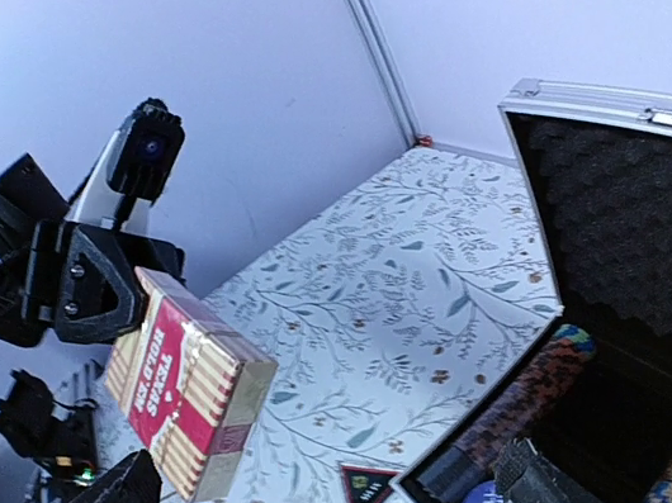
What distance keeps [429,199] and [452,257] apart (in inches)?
5.63

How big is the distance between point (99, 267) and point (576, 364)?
13.01 inches

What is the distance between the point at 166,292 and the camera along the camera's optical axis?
0.172 m

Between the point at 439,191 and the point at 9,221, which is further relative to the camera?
the point at 439,191

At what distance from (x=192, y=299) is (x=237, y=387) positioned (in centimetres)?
5.8

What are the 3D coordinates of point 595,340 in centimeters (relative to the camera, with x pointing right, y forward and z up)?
(20.8, 29.9, -7.0)

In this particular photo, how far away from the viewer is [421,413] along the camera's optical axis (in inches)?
14.23

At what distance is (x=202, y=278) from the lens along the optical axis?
2.384 feet

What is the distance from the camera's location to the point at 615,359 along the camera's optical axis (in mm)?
284

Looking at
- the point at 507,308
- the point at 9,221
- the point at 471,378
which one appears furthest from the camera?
the point at 507,308

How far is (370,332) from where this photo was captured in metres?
0.468

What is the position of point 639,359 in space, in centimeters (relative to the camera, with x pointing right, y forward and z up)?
(23.0, 26.5, -8.0)

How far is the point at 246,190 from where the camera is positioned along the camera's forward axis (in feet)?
2.350

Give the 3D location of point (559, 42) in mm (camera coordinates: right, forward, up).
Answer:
(274, 438, 255)

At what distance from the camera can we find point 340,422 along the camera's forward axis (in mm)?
390

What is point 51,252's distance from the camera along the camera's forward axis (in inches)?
8.39

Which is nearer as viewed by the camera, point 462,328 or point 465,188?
point 462,328

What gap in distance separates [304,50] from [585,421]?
2.190 ft

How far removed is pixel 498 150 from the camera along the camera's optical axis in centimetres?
66.3

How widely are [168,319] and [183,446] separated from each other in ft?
0.164

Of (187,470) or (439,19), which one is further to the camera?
(439,19)

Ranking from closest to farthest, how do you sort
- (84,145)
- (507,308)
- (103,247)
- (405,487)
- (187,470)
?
(187,470) → (103,247) → (405,487) → (507,308) → (84,145)

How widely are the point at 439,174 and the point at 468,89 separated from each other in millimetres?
146
